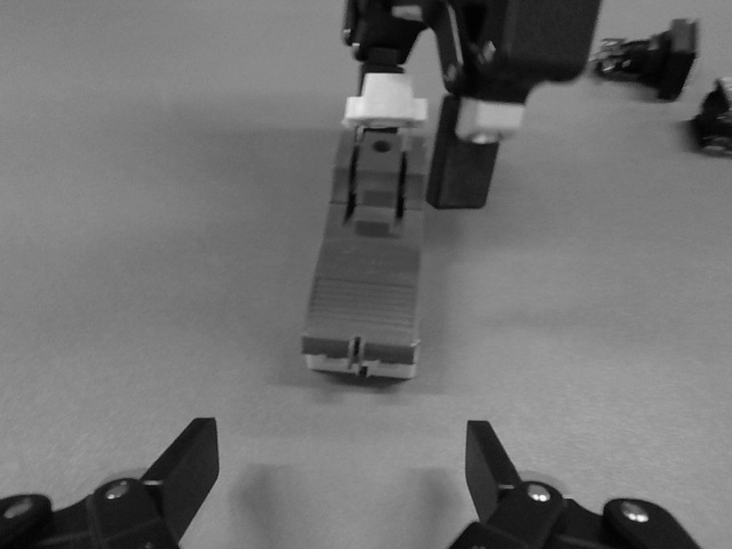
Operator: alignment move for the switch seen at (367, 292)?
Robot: right by 10 mm; up by 57 mm
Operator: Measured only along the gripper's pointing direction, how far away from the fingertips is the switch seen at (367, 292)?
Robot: 10 mm
